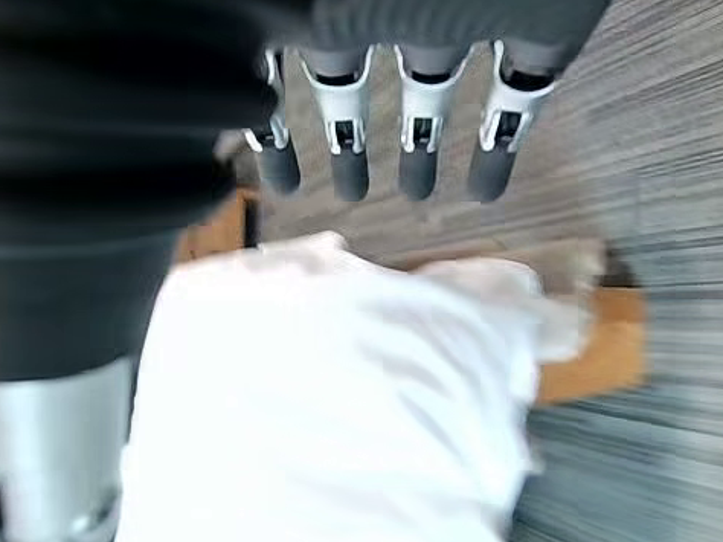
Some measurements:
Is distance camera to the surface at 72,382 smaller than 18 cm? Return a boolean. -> true
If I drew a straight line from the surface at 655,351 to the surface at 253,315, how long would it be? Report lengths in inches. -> 20.8 in
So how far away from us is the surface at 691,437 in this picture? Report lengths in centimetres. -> 58.8 cm
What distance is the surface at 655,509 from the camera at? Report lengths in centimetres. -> 61.9 cm
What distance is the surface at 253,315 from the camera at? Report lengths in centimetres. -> 37.6 cm
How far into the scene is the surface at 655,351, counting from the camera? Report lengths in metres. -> 0.624 m
